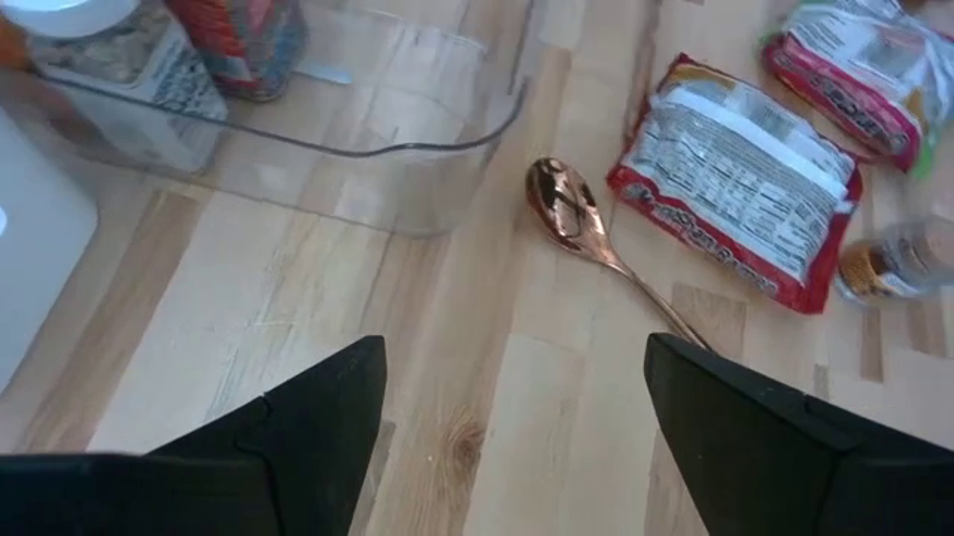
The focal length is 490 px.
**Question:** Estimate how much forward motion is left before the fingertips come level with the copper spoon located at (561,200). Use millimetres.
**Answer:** ~167mm

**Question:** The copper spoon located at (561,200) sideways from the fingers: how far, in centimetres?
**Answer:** Right 3.4cm

